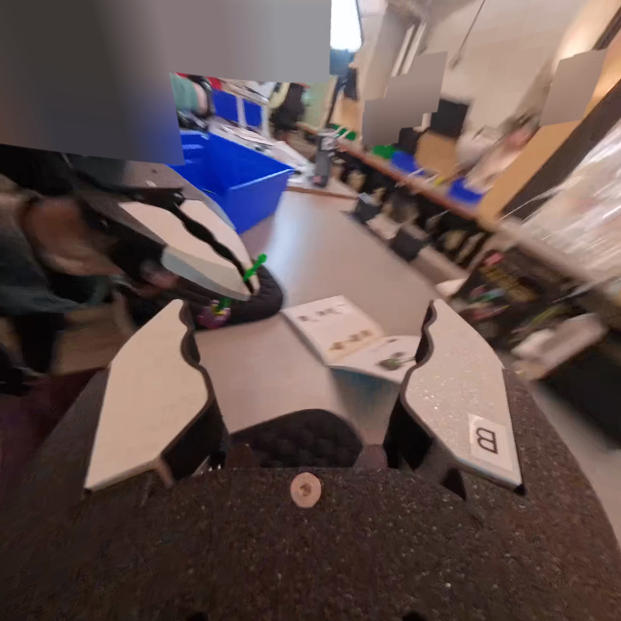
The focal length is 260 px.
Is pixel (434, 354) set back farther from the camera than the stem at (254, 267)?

nope

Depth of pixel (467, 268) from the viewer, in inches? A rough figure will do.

The camera is 80 in from pixel (467, 268).

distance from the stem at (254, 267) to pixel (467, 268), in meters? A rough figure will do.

~2.26 m

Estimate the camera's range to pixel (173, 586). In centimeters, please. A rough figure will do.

Pixel (173, 586) sits about 4 cm away.

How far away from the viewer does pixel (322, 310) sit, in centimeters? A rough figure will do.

It's about 39 cm away.

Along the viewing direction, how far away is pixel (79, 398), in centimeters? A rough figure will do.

It's 7 cm away.

